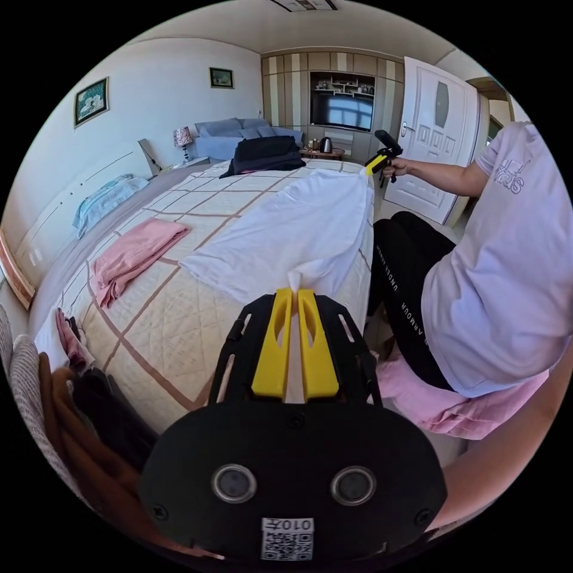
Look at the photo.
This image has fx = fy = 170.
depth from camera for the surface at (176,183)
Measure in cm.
69 centimetres.
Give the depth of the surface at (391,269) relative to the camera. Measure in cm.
38 centimetres.
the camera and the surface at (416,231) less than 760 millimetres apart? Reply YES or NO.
YES.
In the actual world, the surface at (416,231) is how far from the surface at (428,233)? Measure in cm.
5 centimetres.
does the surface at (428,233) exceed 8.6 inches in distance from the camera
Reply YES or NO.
YES.
